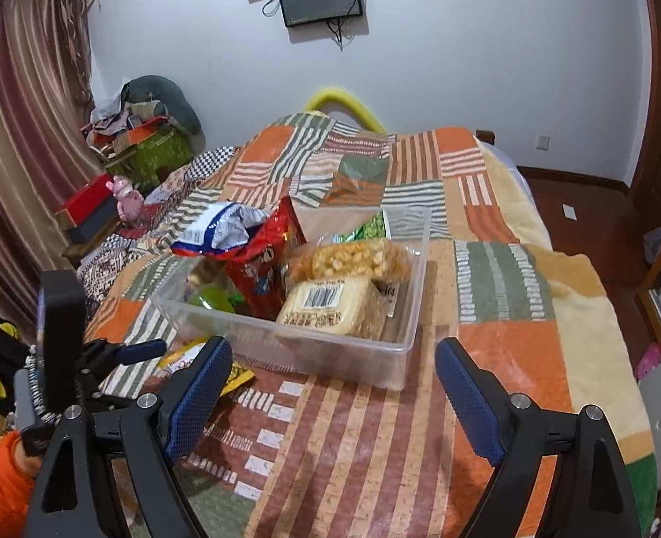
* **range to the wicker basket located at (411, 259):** Not visible
* **closer one (point (135, 137), point (195, 236)):** Point (195, 236)
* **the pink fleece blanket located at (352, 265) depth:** No pink fleece blanket in view
